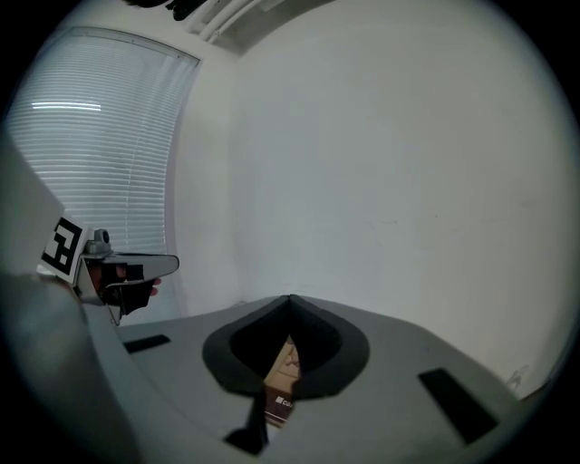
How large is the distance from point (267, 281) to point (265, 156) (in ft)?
1.636

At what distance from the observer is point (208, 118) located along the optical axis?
0.551m

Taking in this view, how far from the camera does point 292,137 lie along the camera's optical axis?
42.2cm

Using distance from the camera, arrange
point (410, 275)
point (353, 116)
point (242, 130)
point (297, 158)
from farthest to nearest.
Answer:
point (242, 130), point (297, 158), point (353, 116), point (410, 275)

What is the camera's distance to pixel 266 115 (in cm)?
48.2

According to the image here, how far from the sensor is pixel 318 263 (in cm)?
40.2

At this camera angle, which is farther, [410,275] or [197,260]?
[197,260]

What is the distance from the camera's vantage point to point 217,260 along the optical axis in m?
0.569

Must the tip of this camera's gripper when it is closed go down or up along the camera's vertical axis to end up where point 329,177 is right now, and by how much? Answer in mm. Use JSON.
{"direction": "up", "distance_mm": 203}

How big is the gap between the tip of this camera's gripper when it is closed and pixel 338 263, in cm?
29.9

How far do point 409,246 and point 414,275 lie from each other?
7.4 cm

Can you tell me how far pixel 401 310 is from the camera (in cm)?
26.6

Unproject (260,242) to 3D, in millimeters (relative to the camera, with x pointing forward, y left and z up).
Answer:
(534, 120, -49)

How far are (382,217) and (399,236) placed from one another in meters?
0.061

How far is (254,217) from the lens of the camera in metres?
0.548

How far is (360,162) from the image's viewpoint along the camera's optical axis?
12.41 inches

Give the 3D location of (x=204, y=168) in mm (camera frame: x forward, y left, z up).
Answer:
(549, 406, 292)

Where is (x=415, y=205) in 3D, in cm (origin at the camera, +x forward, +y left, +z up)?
(25.0, -28.9, 5.8)

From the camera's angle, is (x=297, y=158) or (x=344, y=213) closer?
(x=344, y=213)

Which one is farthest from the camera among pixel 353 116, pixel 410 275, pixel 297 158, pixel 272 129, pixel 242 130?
pixel 242 130

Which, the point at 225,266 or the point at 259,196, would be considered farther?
the point at 225,266

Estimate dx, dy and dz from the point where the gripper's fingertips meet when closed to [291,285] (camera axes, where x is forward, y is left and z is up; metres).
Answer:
(0.357, -0.009, -0.141)

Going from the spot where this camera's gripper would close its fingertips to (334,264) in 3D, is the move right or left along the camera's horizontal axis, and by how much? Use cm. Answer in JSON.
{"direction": "right", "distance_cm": 13.2}

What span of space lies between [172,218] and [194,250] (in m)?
0.154

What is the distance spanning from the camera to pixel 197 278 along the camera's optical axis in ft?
1.586

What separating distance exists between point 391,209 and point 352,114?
29.2 centimetres

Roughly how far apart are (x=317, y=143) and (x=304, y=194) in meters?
0.164
